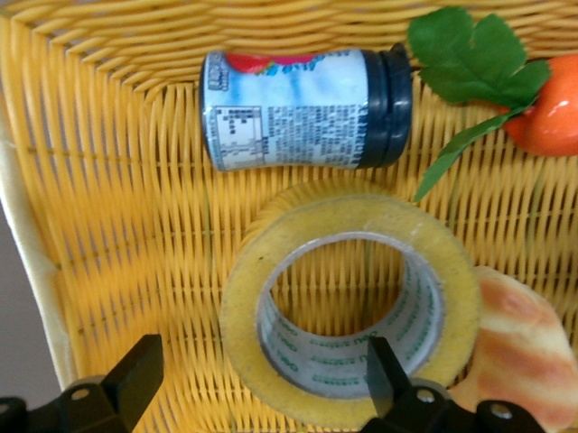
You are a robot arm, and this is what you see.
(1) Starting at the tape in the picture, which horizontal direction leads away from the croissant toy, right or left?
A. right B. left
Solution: B
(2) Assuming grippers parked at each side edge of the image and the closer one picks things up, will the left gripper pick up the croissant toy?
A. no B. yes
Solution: A
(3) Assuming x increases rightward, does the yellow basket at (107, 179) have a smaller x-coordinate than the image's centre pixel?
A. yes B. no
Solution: A
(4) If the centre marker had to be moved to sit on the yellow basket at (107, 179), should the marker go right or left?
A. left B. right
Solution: A
